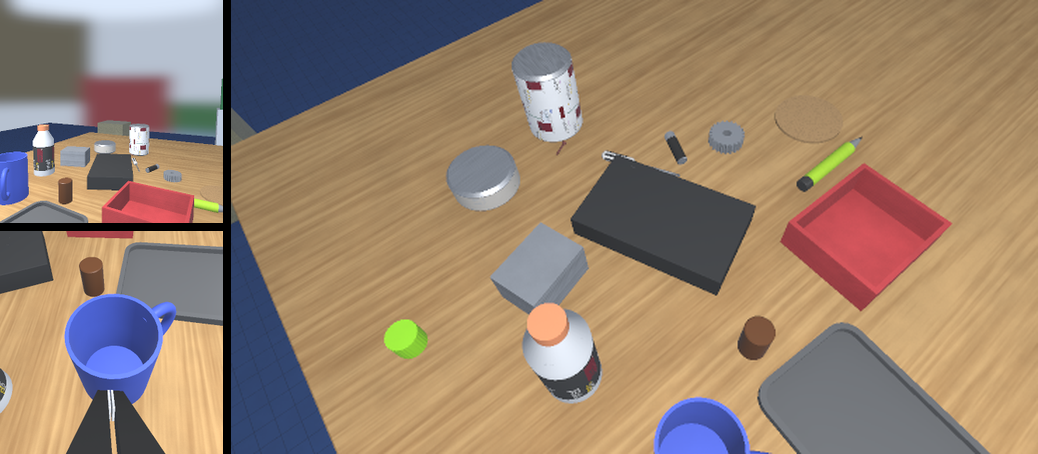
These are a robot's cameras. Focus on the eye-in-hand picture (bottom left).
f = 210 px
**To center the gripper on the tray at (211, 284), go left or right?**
right

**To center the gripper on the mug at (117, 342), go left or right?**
right

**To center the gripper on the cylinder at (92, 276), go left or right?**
left

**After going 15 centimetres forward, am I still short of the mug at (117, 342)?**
No

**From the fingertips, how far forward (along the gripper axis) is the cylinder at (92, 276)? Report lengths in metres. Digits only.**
0.130

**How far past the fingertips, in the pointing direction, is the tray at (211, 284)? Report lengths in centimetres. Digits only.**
15.4

